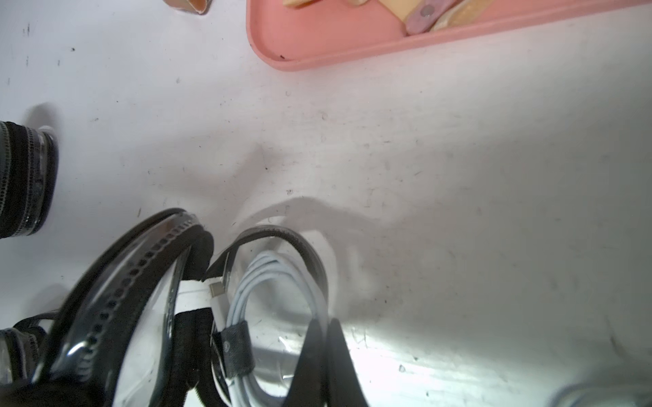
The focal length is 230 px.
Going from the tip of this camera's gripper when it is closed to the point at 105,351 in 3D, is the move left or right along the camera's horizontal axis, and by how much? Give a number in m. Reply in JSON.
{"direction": "left", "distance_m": 0.061}

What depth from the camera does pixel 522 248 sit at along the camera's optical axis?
4.31 inches

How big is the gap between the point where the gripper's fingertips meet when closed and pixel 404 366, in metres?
0.059

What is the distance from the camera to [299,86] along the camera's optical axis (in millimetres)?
152

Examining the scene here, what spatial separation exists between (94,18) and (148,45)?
8.9 cm

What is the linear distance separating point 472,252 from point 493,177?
37 mm

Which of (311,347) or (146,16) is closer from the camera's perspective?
(311,347)

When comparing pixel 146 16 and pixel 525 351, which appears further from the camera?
pixel 146 16

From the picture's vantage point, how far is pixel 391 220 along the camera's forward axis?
0.128 metres

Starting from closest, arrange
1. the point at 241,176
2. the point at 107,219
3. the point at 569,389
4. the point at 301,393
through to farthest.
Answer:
the point at 301,393 → the point at 569,389 → the point at 241,176 → the point at 107,219

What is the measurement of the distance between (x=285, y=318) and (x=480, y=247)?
0.117 meters

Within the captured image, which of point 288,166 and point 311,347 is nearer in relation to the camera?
point 311,347

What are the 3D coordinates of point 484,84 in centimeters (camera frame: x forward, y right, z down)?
(11.9, 8.4, -5.7)

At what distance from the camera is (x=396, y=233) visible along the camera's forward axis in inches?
5.00

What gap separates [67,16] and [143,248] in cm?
33.7

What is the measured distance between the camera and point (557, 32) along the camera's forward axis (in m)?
0.111

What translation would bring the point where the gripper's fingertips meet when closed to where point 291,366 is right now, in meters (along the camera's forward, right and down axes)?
(0.045, -0.020, 0.044)

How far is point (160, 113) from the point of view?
7.44 inches

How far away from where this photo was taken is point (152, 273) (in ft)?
0.238

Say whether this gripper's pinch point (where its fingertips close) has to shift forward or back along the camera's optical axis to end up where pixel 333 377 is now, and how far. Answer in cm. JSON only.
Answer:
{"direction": "back", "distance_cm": 2.9}

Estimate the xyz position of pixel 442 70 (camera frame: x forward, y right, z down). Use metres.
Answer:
(0.126, 0.065, -0.067)

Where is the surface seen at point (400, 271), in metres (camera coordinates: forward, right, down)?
(0.125, 0.042, 0.036)

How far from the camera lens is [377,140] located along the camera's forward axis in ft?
0.439

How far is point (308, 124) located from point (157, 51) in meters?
0.160

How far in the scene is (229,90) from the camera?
0.169m

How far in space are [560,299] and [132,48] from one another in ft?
1.128

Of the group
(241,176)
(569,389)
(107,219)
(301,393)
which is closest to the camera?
(301,393)
